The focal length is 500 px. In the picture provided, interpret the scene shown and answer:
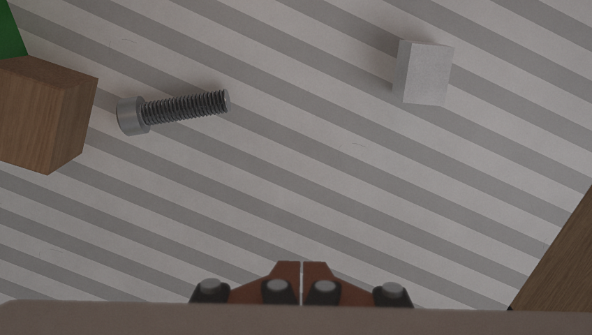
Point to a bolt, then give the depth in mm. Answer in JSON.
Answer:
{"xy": [167, 110], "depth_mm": 317}

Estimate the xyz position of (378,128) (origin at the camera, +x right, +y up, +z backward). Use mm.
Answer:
(56, 27, -339)

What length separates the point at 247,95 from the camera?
333 mm

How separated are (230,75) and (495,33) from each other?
17.3 cm

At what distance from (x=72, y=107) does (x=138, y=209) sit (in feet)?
0.294

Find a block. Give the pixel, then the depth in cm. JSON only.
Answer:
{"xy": [422, 72], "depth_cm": 29.0}

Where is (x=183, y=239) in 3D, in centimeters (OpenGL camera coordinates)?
(-8.2, -5.3, -36.6)

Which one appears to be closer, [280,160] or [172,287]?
[280,160]

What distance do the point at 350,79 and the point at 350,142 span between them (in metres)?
0.043

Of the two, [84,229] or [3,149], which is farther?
[84,229]

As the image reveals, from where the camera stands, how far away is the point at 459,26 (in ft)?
1.045

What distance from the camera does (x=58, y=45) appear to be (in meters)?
0.325

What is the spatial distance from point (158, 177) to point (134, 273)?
80 mm

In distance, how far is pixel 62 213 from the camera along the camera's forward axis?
0.361 meters

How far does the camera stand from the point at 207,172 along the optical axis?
35.0cm

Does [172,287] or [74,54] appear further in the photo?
[172,287]

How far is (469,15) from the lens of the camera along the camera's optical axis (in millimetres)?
316

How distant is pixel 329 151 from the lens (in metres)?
0.344

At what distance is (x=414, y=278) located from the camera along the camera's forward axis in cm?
37.4
